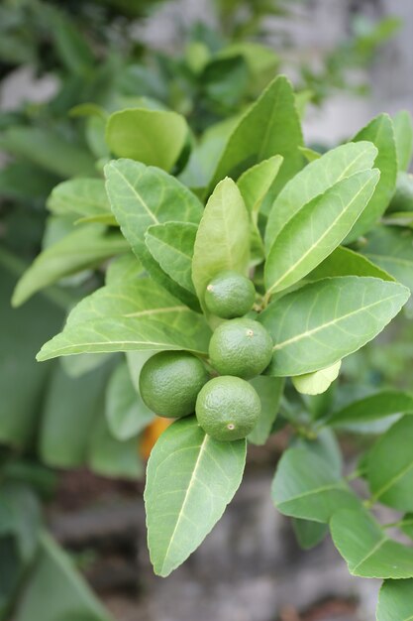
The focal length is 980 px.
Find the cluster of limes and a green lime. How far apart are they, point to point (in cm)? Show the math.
Cluster of limes: at (227, 359), depth ≈ 40.5 cm
Green lime: at (171, 383), depth ≈ 41.1 cm
Gap across the image ≈ 2.5 cm
Depth gap = 41.1 - 40.5 = 0.6 cm
Distance = √(gap across the image² + depth gap²) = √(2.5² + 0.6²) = 2.6 cm
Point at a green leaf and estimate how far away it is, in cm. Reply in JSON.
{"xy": [129, 323], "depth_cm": 41.1}
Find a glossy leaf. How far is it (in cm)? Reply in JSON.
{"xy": [188, 490], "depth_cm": 39.5}
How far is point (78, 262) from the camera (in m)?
0.559
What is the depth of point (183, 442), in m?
0.410
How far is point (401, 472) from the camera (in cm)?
48.7
